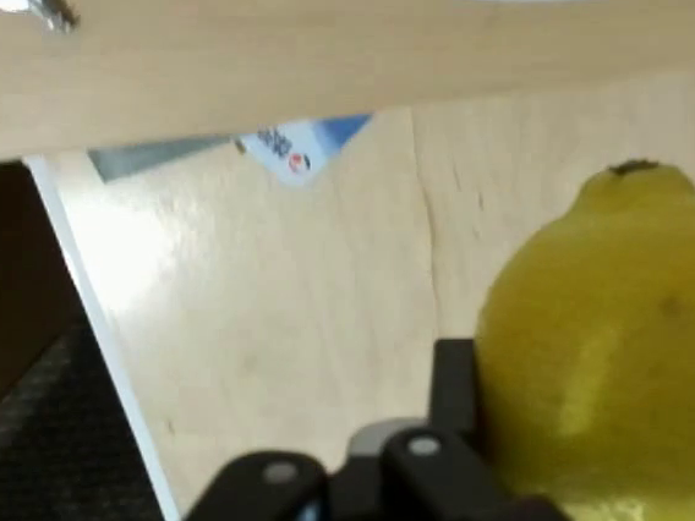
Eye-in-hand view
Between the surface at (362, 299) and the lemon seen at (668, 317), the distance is 260 millimeters.
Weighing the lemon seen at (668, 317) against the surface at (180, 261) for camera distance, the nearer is the lemon seen at (668, 317).
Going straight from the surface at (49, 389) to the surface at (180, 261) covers 965 millimeters.
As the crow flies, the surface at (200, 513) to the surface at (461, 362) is 55 millimeters.
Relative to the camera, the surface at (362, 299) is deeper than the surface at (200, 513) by 273 millimeters.
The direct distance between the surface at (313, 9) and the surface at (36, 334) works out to 342 millimeters.
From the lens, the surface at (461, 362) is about 149 millimeters away.
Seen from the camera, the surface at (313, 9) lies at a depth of 298 millimeters.
